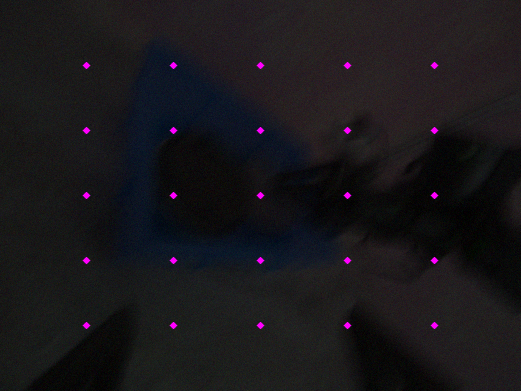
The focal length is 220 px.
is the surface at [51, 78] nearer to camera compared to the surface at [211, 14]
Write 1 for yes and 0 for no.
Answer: 1
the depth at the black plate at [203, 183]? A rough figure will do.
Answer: Approx. 31 centimeters.
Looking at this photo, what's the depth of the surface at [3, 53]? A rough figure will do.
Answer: Approx. 20 centimeters.
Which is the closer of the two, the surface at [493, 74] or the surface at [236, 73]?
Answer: The surface at [236, 73].
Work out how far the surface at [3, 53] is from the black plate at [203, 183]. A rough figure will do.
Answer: Approx. 25 centimeters.
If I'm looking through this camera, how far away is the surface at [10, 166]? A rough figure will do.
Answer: Approx. 18 centimeters.
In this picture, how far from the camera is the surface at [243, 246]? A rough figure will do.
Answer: Approx. 23 centimeters.
